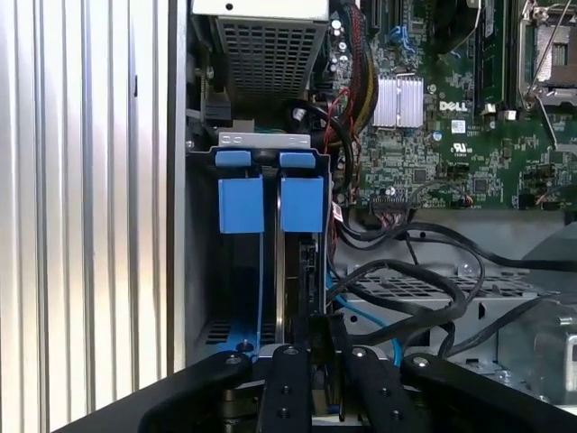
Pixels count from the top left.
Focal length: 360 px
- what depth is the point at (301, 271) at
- 178 mm
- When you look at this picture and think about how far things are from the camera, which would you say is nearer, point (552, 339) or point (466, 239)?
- point (552, 339)
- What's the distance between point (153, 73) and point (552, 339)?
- 356 mm
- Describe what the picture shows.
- A black gripper reaches into an open computer case with blue plastic parts, bundles of cables and a green circuit board, beside a ridged metallic surface.
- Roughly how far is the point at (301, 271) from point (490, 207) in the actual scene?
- 235 mm
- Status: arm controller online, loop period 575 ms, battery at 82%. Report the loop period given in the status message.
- The loop period is 575 ms.
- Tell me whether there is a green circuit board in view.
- Yes, there is a green circuit board in view.
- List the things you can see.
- gripper, computer case, circuit board, blue plastic parts, cables, heatsink, ridged metallic surface
